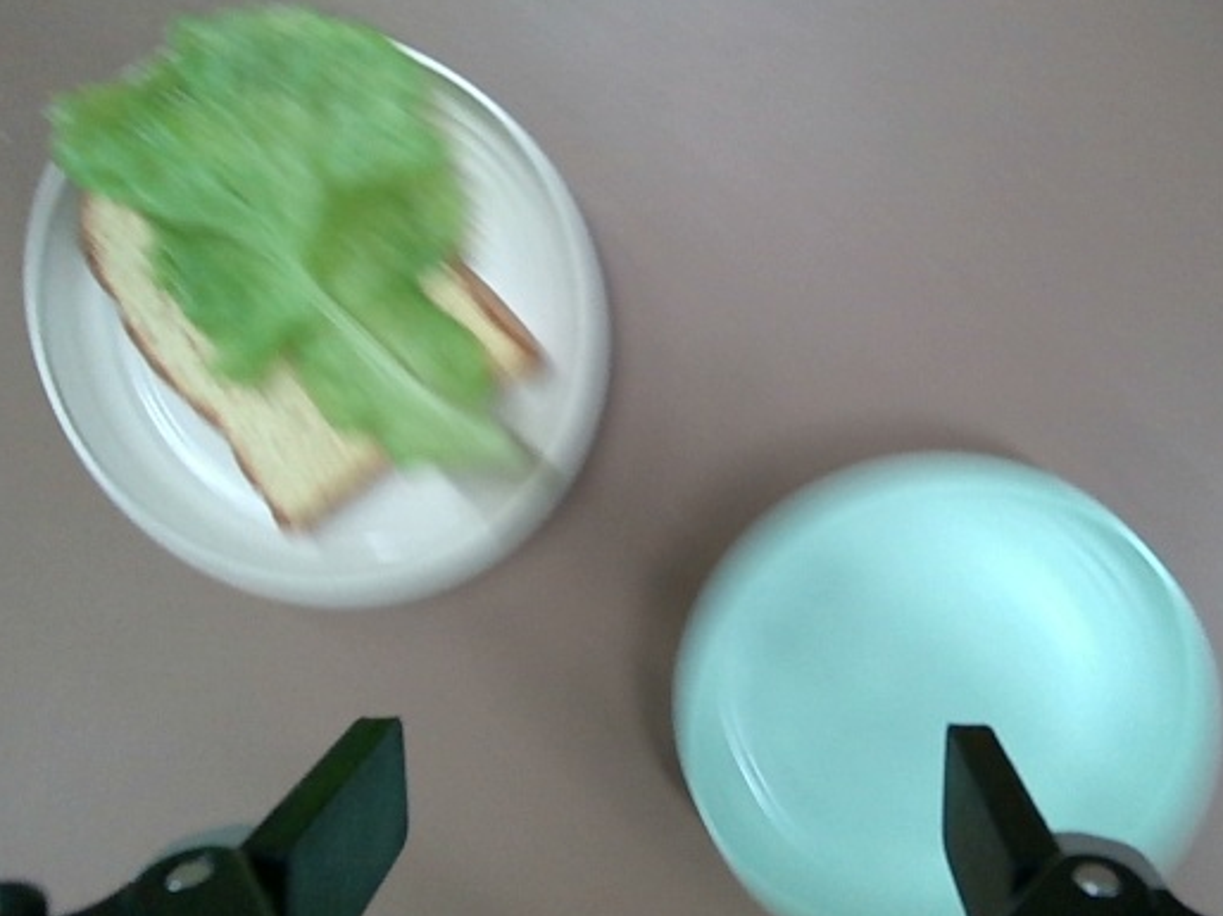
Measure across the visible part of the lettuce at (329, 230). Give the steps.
True span ≈ 17.7 cm
Opposite edges: (172, 30), (510, 460)
Span in the image = √((510 - 172)² + (460 - 30)²) = 547 px
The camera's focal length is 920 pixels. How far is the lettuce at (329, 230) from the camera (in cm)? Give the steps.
Distance from the camera = focal length × true span / span in the image = 920 × 17.7 / 547 = 29.8 cm
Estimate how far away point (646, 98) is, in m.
0.33
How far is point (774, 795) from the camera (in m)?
0.37
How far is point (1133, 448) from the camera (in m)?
0.35
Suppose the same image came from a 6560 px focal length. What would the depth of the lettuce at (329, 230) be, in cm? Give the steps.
Distance from the camera = focal length × true span / span in the image = 6560 × 17.7 / 547 = 212.3 cm
